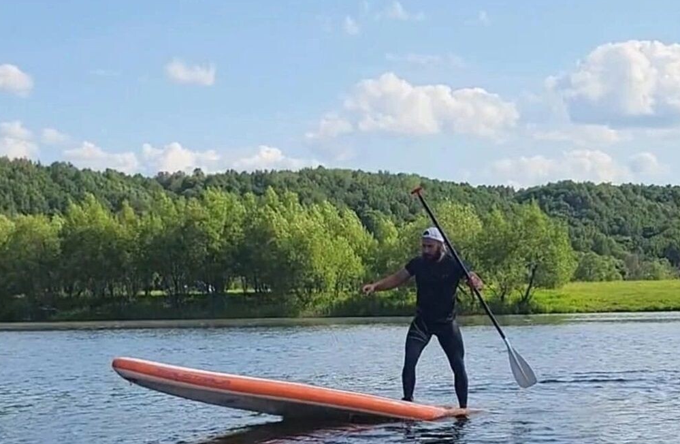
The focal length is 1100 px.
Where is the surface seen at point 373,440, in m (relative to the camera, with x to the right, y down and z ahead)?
(0.47, 3.09, 15.47)

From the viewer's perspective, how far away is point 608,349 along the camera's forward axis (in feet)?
118

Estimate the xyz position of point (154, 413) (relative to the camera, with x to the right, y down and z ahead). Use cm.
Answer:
(-334, 344, 1975)

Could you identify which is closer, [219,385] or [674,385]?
[219,385]

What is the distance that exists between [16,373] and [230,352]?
10.3m

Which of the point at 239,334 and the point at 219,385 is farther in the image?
the point at 239,334

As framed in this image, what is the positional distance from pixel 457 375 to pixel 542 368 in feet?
36.2

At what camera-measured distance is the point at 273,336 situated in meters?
55.8

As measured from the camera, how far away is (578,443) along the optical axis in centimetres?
1508

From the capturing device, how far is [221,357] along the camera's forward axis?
3718 cm

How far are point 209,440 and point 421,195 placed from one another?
19.5ft

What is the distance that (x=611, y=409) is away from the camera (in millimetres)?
18656

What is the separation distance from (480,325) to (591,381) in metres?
39.7

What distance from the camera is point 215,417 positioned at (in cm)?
1875

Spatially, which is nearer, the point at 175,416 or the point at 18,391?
the point at 175,416

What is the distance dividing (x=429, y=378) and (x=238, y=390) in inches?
375

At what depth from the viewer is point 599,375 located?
2516 centimetres

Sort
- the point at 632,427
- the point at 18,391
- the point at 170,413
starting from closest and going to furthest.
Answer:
the point at 632,427 → the point at 170,413 → the point at 18,391

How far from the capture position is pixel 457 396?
18.4 metres

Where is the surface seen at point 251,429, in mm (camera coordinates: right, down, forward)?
(-1382, 3238, 17127)

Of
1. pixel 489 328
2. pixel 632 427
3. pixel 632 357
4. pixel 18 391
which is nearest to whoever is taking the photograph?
pixel 632 427

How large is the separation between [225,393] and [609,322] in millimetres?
49252

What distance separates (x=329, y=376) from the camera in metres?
27.0
